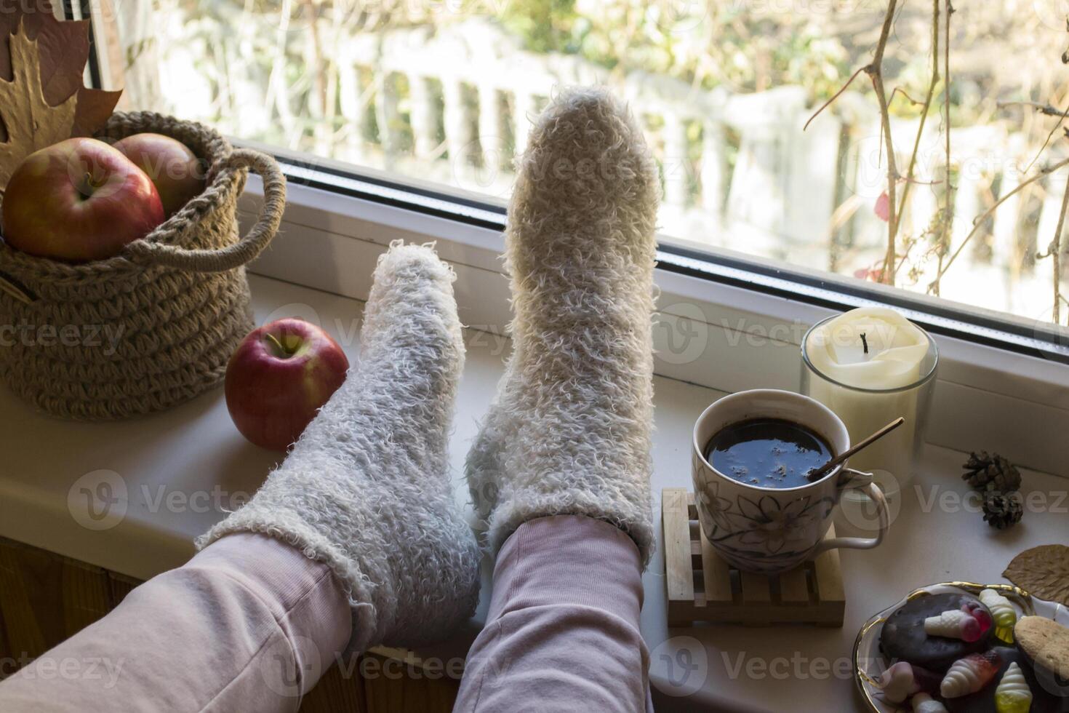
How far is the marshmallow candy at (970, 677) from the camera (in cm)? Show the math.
Edge pixels: (940, 684), (1001, 666)
Real size ≈ 3.5 cm
Size in pixels = √((1001 − 940)² + (684 − 666)²) = 64 px
Focal length ≈ 970 px
Depth = focal length × real size / size in pixels = 970 × 3.5 / 64 = 53.0 cm
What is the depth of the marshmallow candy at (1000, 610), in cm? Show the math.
Edge pixels: (987, 588), (1011, 627)
Real size ≈ 2.7 cm
Size in pixels = √((1011 − 987)² + (627 − 588)²) = 46 px
Depth = focal length × real size / size in pixels = 970 × 2.7 / 46 = 56.9 cm
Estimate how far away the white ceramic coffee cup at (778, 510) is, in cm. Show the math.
Edge pixels: (693, 498), (885, 498)
Real size ≈ 11.1 cm
Size in pixels = 885 − 693 = 192 px
Depth = focal length × real size / size in pixels = 970 × 11.1 / 192 = 56.1 cm
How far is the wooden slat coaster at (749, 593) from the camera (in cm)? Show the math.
Edge pixels: (662, 557), (840, 557)
Real size ≈ 11.0 cm
Size in pixels = 840 − 662 = 178 px
Depth = focal length × real size / size in pixels = 970 × 11.0 / 178 = 59.9 cm
